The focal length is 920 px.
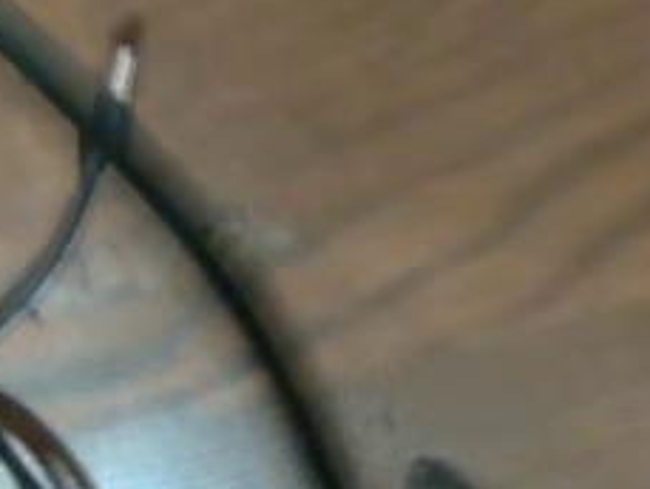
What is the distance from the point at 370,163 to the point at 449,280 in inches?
1.55

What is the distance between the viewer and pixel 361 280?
0.871ft

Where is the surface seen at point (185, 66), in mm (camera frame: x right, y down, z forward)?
(-39, -50, 255)

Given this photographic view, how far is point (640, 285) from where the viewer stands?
27.3 cm

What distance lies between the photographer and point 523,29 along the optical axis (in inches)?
10.37

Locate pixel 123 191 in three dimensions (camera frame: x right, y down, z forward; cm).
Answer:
(-5.8, -1.5, 25.6)

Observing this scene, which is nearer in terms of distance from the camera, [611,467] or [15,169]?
[15,169]

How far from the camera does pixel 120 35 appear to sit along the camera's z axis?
0.252m

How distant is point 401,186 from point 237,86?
0.053 metres

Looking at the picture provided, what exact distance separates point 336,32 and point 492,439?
0.122m

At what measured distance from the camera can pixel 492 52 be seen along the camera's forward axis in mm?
263

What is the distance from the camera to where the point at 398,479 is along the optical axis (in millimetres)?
272

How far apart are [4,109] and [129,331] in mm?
73

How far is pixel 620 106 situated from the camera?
26.8 centimetres

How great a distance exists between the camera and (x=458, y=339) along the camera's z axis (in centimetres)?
27.0

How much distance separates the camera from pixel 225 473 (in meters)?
0.267

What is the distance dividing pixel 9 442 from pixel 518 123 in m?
0.170

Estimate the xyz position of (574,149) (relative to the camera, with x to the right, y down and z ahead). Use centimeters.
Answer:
(6.6, -2.6, 26.8)

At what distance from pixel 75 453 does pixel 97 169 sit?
83 mm
